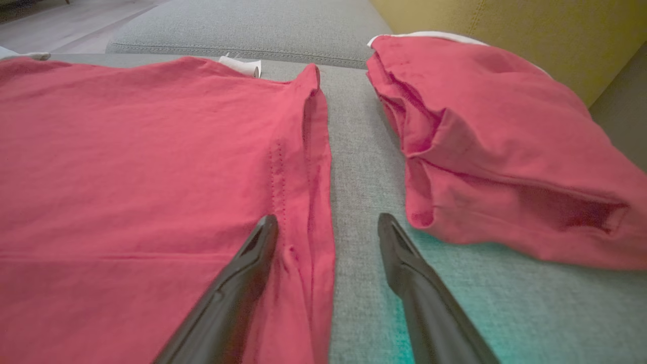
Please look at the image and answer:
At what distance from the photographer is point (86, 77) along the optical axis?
0.15 m

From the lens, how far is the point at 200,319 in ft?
0.20

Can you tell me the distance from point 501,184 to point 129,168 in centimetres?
16.9

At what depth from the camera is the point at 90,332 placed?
0.237 feet

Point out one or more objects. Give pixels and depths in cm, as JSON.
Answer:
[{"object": "yellow-green back cushion", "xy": [505, 20], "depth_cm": 32.7}, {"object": "red hem", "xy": [308, 202], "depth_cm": 10.9}]

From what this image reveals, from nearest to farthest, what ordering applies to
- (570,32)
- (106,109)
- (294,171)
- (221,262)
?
(221,262) < (294,171) < (106,109) < (570,32)

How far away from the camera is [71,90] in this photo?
14.8 cm

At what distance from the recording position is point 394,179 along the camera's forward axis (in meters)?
0.13

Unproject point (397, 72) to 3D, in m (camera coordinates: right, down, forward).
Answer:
(0.042, -0.075, 0.143)

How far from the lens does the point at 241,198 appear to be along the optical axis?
4.36 inches

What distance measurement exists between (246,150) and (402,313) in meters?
0.10

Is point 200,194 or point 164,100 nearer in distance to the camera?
point 200,194

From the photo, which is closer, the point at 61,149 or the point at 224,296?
the point at 224,296

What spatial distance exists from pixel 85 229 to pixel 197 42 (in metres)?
0.42

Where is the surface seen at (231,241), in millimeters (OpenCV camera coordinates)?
(-36, 16, 97)

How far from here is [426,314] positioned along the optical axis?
6.6cm

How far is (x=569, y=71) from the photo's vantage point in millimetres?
363

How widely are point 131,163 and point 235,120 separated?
58 mm
